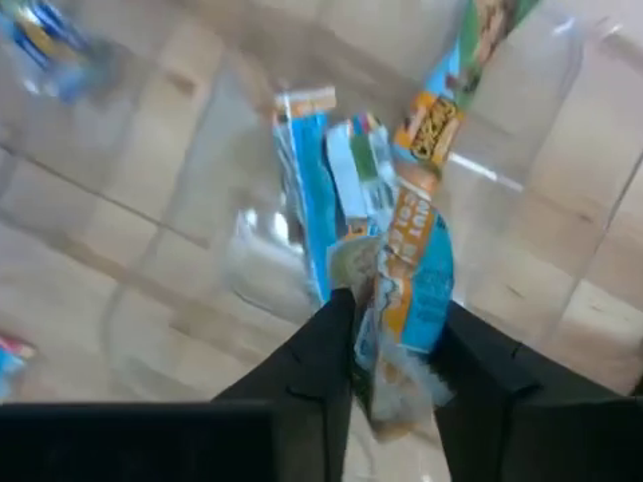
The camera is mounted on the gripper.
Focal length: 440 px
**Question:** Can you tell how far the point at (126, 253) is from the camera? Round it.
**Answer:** The point at (126, 253) is at a depth of 0.28 m.

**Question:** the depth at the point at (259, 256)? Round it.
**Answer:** By my estimate, the point at (259, 256) is 0.27 m from the camera.

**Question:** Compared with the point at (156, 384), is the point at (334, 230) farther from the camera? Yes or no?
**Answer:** No

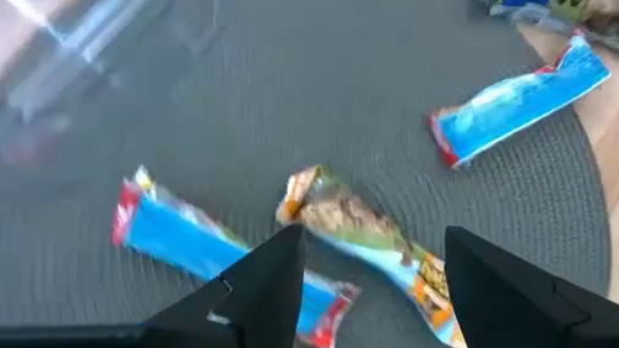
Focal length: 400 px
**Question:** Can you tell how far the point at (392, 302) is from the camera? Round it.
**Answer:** The point at (392, 302) is at a depth of 0.22 m.

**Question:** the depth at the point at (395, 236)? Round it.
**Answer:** By my estimate, the point at (395, 236) is 0.21 m from the camera.

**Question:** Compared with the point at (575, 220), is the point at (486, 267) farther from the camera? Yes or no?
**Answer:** No

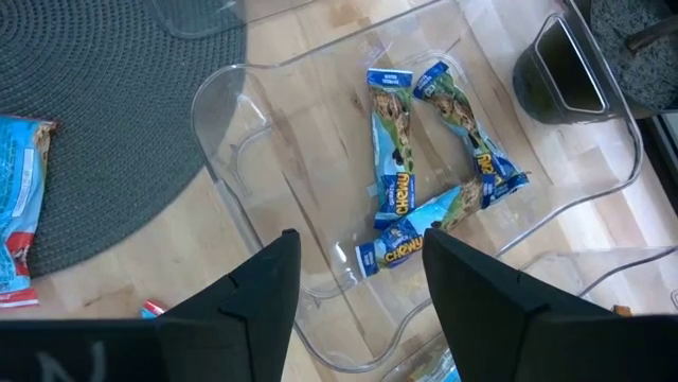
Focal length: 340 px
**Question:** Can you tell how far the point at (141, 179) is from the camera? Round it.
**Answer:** The point at (141, 179) is at a depth of 0.25 m.

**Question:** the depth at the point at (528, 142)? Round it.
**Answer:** By my estimate, the point at (528, 142) is 0.33 m from the camera.

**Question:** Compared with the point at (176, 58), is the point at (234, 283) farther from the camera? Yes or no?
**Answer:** No

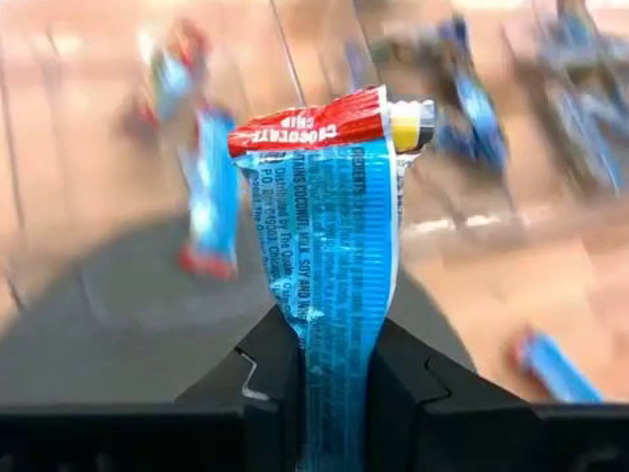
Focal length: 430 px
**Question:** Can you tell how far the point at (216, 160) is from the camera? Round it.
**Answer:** The point at (216, 160) is at a depth of 0.29 m.

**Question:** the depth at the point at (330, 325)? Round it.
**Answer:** By my estimate, the point at (330, 325) is 0.08 m from the camera.

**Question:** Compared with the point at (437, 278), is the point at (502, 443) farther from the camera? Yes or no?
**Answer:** No

